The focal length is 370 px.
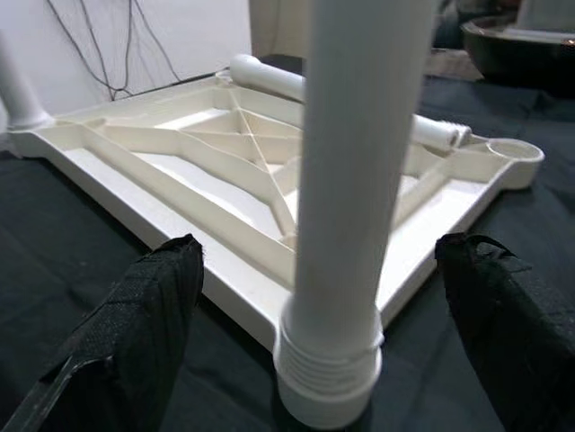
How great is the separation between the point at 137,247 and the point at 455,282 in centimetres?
24.2

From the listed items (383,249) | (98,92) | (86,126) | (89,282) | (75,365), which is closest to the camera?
(75,365)

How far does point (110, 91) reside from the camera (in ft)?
2.684

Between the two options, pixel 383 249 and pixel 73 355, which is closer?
pixel 73 355

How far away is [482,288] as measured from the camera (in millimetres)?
80

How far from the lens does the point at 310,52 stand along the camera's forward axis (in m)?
0.107

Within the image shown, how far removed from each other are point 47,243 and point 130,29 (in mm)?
719

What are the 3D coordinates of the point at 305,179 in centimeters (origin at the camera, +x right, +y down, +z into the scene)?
(0.6, -1.1, 12.2)

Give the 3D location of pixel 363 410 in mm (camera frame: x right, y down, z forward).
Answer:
(34, 89, 164)

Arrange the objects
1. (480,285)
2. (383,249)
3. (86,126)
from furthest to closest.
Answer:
(86,126)
(383,249)
(480,285)

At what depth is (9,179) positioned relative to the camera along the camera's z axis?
373mm

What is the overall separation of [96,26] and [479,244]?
0.902 metres

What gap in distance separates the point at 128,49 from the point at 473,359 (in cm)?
95.1

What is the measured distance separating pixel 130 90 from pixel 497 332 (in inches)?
36.98

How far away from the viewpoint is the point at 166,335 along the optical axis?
0.253 ft

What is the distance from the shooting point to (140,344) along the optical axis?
66 millimetres

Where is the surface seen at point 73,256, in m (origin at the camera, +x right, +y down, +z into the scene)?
(-0.164, 0.033, 0.277)

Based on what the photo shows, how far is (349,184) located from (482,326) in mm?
53

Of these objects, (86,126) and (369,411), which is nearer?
(369,411)

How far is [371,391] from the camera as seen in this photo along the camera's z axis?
0.172 metres

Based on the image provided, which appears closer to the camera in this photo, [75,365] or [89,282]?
[75,365]

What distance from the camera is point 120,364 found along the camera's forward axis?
0.197 ft

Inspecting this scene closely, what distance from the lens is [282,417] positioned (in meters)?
0.164
